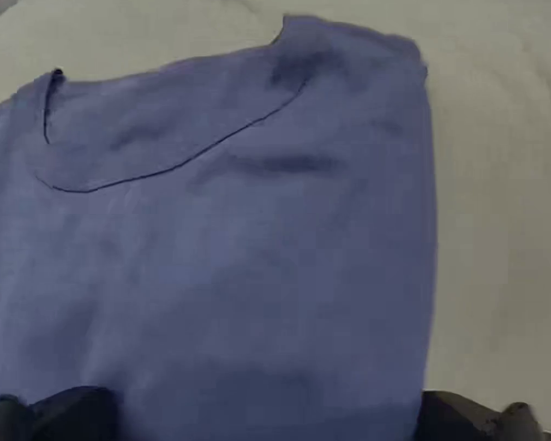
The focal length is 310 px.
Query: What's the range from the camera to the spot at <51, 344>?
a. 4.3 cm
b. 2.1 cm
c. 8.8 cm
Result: c
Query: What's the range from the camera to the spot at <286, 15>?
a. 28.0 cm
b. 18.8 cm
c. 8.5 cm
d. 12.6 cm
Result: b
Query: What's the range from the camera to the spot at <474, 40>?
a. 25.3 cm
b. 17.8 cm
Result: b
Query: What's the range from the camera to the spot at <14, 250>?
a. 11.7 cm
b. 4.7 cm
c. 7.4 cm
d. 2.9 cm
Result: a
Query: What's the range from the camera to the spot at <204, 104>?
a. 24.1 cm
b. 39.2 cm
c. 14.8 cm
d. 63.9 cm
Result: c
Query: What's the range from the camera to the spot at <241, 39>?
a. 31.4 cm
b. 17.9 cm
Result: b
